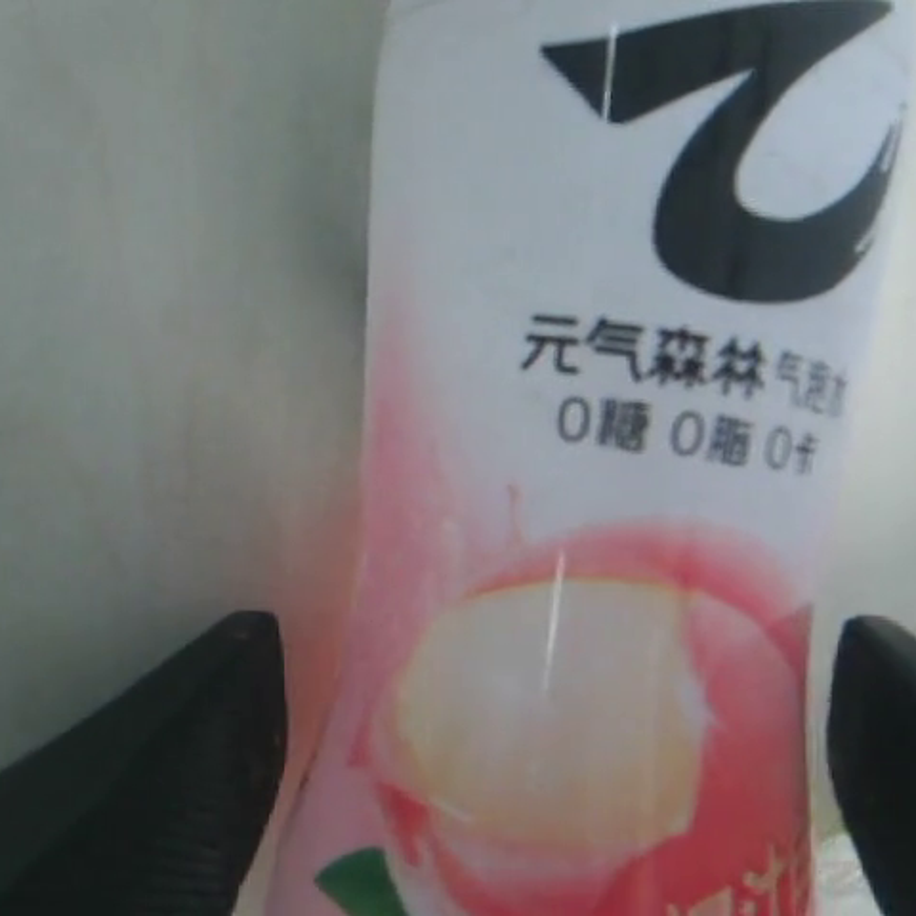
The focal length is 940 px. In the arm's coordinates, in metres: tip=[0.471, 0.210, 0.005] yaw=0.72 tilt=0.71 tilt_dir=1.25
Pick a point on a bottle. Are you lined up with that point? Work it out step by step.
Bottle: at (632, 208)
Spot straight below the gripper: (568, 685)
Offset right in the image ≈ -0.014 m, after correcting for the viewing angle (in raw pixels, the point is right of the landing spot)
Offset up in the image ≈ 0.055 m
Image right, in the arm's axes = (cos(yaw), sin(yaw)) = (cos(0.72), sin(0.72)) = (0.752, 0.659)
Image up, in the arm's axes = (-sin(yaw), cos(yaw)) = (-0.659, 0.752)
Move = offset right * image right + offset up * image up = -0.014 * (0.752, 0.659) + 0.055 * (-0.659, 0.752) = (-0.047, 0.032) m
New position = tip + move = (0.471, 0.210) + (-0.047, 0.032) = (0.424, 0.242) m
Distance to move = sqrt((-0.047)^2 + 0.032^2) = 0.057 m
Lined up (within 0.02 m)? 0.057 >= 0.02, so no
